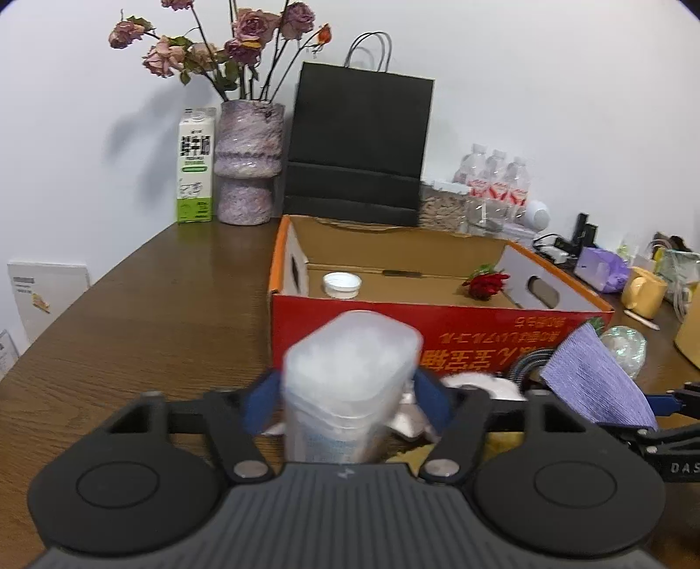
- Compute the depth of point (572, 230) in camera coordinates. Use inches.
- The picture puts point (572, 230) at a depth of 31.1 inches.
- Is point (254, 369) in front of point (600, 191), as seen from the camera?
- yes
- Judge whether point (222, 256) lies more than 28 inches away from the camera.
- no
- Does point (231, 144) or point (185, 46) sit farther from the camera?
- Of point (231, 144) and point (185, 46), the camera is farther from point (231, 144).
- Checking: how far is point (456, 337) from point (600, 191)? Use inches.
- Measured in 3D, the distance from point (456, 337) to point (600, 191) is 36.6 inches.
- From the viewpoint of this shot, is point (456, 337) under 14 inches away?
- yes
